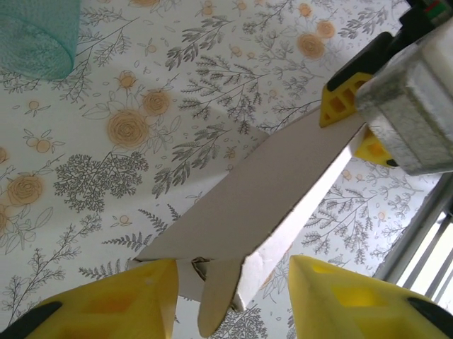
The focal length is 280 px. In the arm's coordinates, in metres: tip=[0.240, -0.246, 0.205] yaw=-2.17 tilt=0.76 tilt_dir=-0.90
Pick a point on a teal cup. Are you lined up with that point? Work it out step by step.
Teal cup: at (38, 28)
Where the gripper would land if lowered straight down: (182, 254)
Gap right in the picture: about -0.122 m
Gap up in the picture: about 0.172 m
Picture right, in the arm's axes = (cos(yaw), sin(yaw)) = (cos(-2.17), sin(-2.17)) = (-0.564, -0.826)
Picture up, in the arm's axes = (-sin(yaw), cos(yaw)) = (0.826, -0.564)
Move = gap right * picture right + gap up * picture up = -0.122 * (-0.564, -0.826) + 0.172 * (0.826, -0.564) = (0.211, 0.004) m
New position = tip + move = (0.240, -0.246) + (0.211, 0.004) = (0.451, -0.242) m
Distance to move = sqrt(0.211^2 + 0.004^2) = 0.211 m
Lined up (within 0.02 m)? 0.211 >= 0.02, so no
